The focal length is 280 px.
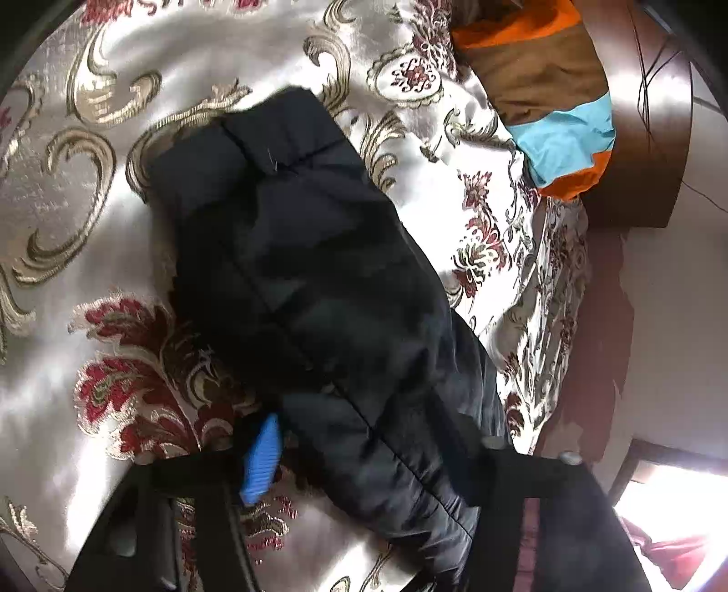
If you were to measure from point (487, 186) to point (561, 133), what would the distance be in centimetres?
25.1

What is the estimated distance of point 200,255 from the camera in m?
0.086

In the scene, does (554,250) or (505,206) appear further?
(554,250)

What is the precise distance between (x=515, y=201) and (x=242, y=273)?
0.412 metres

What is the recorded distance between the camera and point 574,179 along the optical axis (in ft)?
1.340

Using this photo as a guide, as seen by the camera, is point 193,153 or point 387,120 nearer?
point 193,153

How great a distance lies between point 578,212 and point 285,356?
98.3cm

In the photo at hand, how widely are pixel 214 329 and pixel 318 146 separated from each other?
0.300 ft

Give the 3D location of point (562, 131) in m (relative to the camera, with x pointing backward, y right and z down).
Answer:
(-0.297, 0.340, -0.310)

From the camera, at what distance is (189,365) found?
0.098 metres

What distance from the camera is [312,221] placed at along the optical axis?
0.107 meters

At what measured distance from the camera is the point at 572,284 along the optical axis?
0.716 meters

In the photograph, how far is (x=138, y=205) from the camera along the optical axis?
7.9 centimetres

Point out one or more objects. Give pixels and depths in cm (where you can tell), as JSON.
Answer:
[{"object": "bedspread", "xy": [91, 181]}, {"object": "jacket", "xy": [309, 282], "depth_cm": 10.1}]

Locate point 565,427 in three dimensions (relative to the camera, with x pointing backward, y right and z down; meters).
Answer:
(-0.820, 0.810, 0.438)

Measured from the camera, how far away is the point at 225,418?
10.0 cm

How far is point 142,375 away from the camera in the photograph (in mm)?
89

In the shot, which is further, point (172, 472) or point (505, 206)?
point (505, 206)
